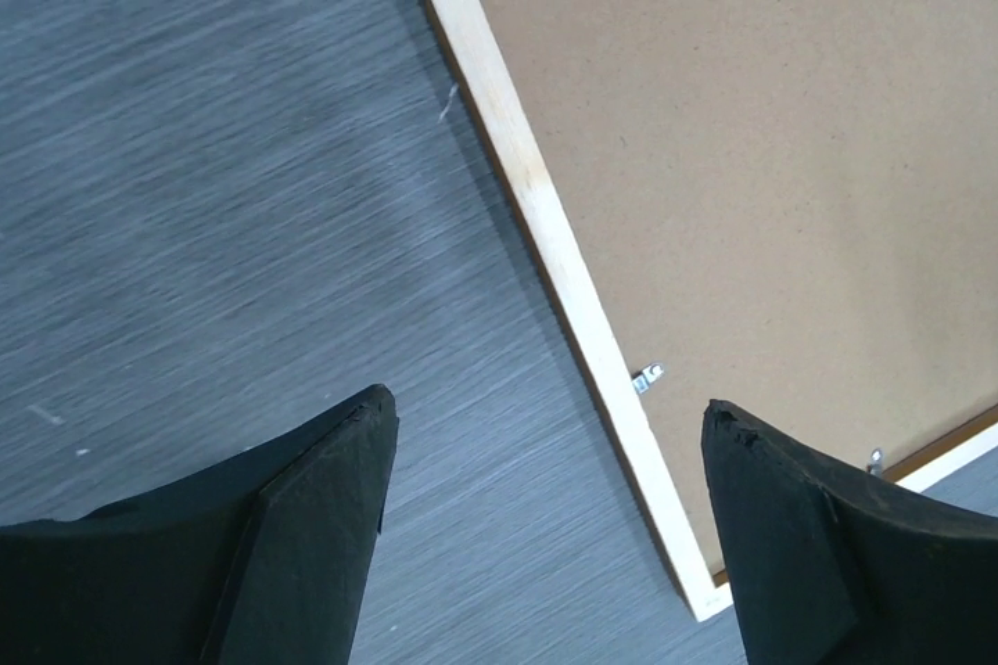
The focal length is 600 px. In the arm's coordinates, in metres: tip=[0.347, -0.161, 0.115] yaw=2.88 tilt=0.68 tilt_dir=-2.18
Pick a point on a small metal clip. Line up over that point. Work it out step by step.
Small metal clip: at (652, 373)
Spot straight below the gripper: (484, 320)
Gap right in the picture: about 0.074 m
Gap up in the picture: about -0.028 m
Picture right, in the arm's axes = (cos(yaw), sin(yaw)) = (cos(2.88), sin(2.88)) = (-0.966, 0.259)
Picture up, in the arm's axes = (-sin(yaw), cos(yaw)) = (-0.259, -0.966)
Move = gap right * picture right + gap up * picture up = 0.074 * (-0.966, 0.259) + (-0.028) * (-0.259, -0.966) = (-0.064, 0.046) m
New position = tip + move = (0.347, -0.161) + (-0.064, 0.046) = (0.283, -0.115) m
Length of the move = sqrt((-0.064)^2 + 0.046^2) = 0.079 m
Lined up to begin with (within 0.02 m)? 0.079 >= 0.02, so no
